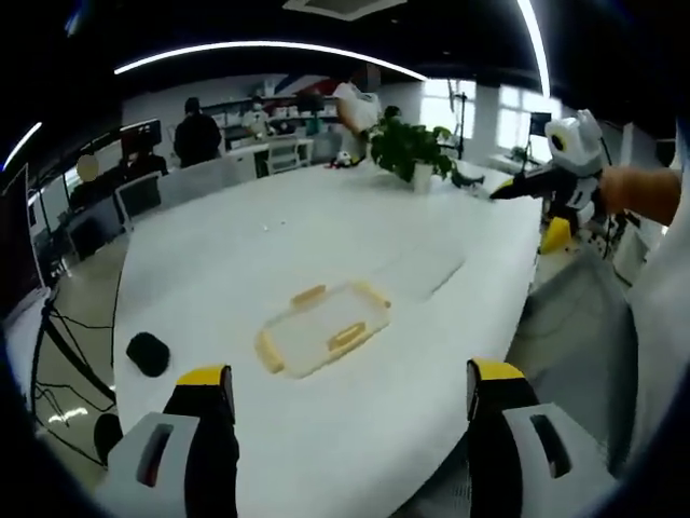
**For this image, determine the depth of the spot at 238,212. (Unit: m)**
0.694

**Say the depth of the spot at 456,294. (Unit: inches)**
14.9

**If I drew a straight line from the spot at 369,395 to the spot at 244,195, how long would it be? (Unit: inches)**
34.2

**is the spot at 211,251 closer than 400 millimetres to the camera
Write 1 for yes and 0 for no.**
0

